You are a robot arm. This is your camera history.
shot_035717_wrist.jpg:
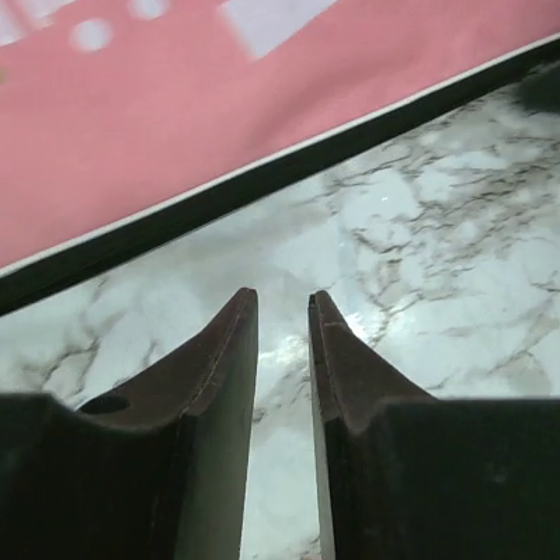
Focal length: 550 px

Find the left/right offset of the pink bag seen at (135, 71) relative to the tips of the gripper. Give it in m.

0.059 metres left to line up with the pink bag seen at (135, 71).

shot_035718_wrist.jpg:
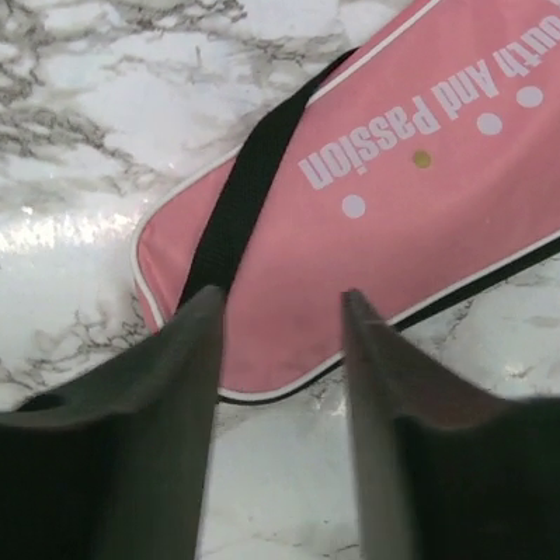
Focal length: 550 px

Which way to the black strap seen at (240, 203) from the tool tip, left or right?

That's left.

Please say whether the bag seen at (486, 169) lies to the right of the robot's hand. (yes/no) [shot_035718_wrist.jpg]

Yes.

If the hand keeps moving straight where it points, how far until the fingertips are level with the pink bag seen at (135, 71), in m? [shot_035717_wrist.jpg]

Around 0.101 metres to go.

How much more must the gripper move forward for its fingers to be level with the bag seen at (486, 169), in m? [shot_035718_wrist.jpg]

Looks like 0.100 metres.

